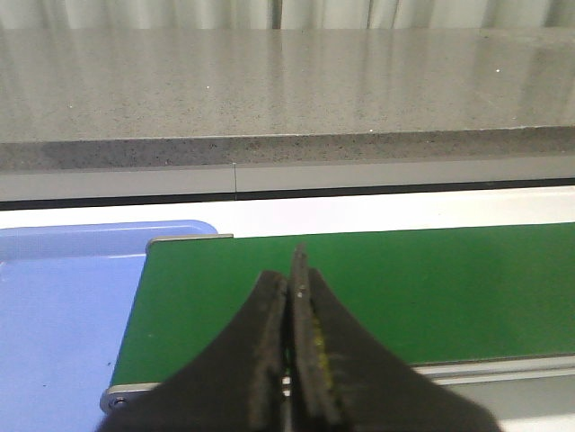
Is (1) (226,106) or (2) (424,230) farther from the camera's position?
(1) (226,106)

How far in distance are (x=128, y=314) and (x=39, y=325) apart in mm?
76

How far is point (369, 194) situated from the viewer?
24.43 inches

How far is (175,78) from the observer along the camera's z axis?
735mm

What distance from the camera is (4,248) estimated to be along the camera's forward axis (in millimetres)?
465

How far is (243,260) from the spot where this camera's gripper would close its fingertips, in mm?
269

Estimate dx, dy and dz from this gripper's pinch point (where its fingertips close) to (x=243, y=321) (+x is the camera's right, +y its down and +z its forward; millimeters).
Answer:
(-8, -10, -32)

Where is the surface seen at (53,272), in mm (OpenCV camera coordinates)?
(-242, 76, 462)

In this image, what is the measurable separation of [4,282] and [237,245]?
24.6 centimetres

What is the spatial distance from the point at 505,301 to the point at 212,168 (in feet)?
1.200

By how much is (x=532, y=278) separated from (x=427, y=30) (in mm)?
905

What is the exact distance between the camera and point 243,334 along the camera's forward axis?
8.0cm

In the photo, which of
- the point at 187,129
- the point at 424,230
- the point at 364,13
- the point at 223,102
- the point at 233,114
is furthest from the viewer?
the point at 364,13

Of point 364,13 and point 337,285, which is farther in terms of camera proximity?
point 364,13

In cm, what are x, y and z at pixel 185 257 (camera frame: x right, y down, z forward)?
(-8.8, 5.1, 38.2)

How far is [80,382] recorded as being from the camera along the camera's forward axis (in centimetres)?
35.5

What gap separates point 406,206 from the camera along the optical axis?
59.5 cm

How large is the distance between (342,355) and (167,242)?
0.348 meters

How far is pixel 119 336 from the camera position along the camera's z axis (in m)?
0.395

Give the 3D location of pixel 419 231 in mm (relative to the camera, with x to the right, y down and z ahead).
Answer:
(126, 32, 425)

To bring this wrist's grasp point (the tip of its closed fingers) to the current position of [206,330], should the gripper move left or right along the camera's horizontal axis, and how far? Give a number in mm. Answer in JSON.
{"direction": "left", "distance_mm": 58}

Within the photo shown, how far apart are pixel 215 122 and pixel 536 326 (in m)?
0.420

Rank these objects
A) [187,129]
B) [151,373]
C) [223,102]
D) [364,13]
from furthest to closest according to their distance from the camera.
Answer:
[364,13]
[223,102]
[187,129]
[151,373]

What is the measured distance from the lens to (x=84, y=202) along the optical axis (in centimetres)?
58.0

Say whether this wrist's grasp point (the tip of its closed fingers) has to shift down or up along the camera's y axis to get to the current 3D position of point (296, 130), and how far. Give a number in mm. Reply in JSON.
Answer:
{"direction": "up", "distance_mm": 119}

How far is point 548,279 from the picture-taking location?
368 mm

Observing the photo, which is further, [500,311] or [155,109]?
[155,109]
